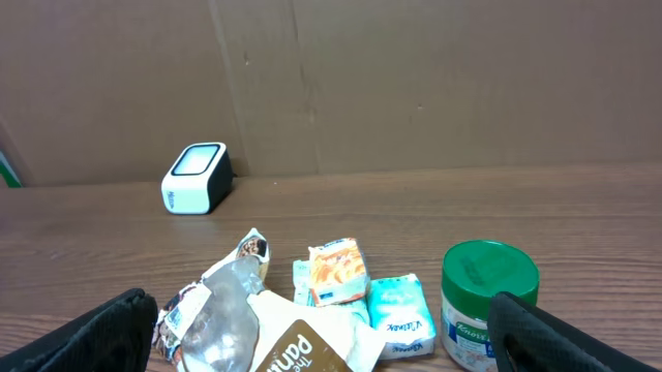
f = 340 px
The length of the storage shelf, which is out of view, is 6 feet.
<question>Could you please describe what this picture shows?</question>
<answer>Two dark gripper fingers appear in front of a wooden surface holding several packets, a green-lidded container and a small white and black device, with a brown panel behind them.</answer>
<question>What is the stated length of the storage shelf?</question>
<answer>6 feet</answer>
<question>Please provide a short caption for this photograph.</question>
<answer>Assorted packets and a jar on a table</answer>
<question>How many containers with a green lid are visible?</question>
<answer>One</answer>
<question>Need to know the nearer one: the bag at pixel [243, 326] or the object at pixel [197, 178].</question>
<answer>bag</answer>
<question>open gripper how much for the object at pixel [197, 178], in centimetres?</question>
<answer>11.8</answer>
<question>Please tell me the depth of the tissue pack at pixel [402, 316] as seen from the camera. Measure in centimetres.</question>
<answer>28.1</answer>
